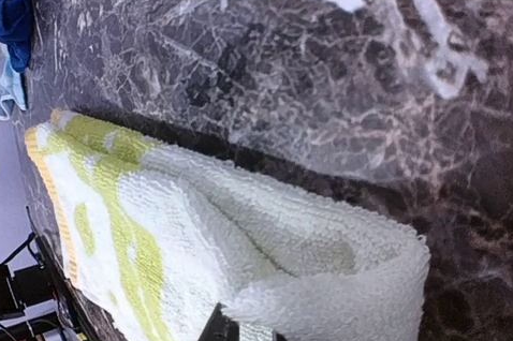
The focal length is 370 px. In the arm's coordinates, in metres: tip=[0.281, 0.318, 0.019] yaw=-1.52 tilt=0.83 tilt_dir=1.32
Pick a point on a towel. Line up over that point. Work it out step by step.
Towel: at (173, 232)
Spot straight below the gripper: (281, 298)
Error right in the image ~ -0.027 m
Error up in the image ~ 0.019 m
Image right, in the arm's axes = (cos(yaw), sin(yaw)) = (cos(-1.52), sin(-1.52)) = (0.051, -0.999)
Image up, in the arm's axes = (-sin(yaw), cos(yaw)) = (0.999, 0.051)
Move = error right * image right + error up * image up = -0.027 * (0.051, -0.999) + 0.019 * (0.999, 0.051) = (0.018, 0.028) m
Goal = tip + move = (0.281, 0.318) + (0.018, 0.028) = (0.299, 0.346) m
Distance to move = sqrt(0.018**2 + 0.028**2) = 0.033 m
Lined up already (within 0.02 m)? 0.033 >= 0.02, so no
